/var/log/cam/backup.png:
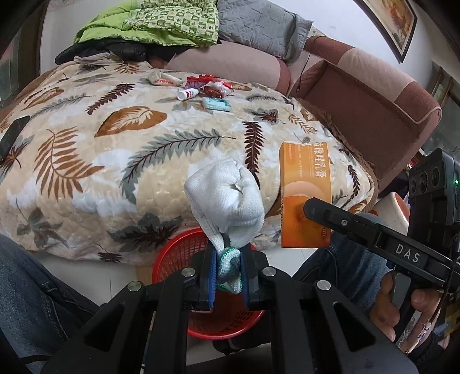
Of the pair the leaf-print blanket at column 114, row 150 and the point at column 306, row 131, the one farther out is the point at column 306, row 131.
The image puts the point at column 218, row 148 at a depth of 32.5 cm.
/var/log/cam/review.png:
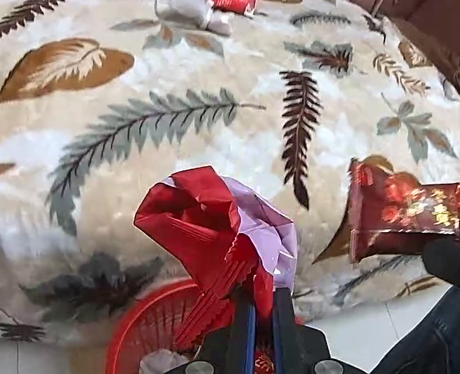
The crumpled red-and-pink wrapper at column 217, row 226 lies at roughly 12.3 cm from the camera.
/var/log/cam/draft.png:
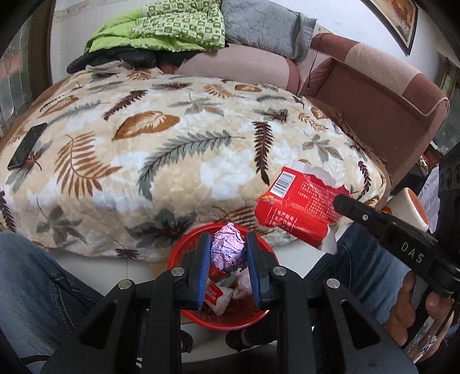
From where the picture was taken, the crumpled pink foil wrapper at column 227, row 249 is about 11.0 cm away.
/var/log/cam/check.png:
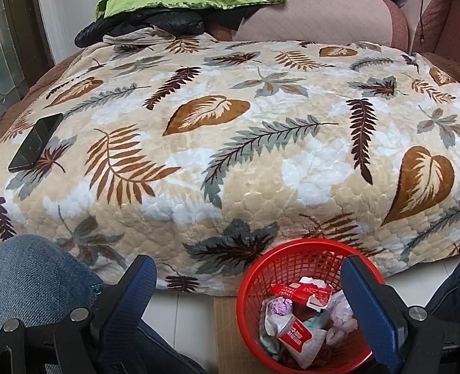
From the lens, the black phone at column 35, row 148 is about 41.5 cm away.
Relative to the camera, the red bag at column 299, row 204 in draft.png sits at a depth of 15.7 cm.
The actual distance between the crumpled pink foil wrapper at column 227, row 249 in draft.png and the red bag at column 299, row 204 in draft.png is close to 8.5 cm.
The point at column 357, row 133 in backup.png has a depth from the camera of 65.5 cm.
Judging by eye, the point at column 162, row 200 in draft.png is 27.5 cm from the camera.
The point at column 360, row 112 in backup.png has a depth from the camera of 62.8 cm.
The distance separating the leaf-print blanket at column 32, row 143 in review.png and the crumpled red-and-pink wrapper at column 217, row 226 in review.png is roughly 22.7 cm.
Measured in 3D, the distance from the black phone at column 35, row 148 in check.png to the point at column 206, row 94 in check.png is 36.0 cm.
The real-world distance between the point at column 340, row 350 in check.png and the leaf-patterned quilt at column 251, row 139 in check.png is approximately 36.3 cm.
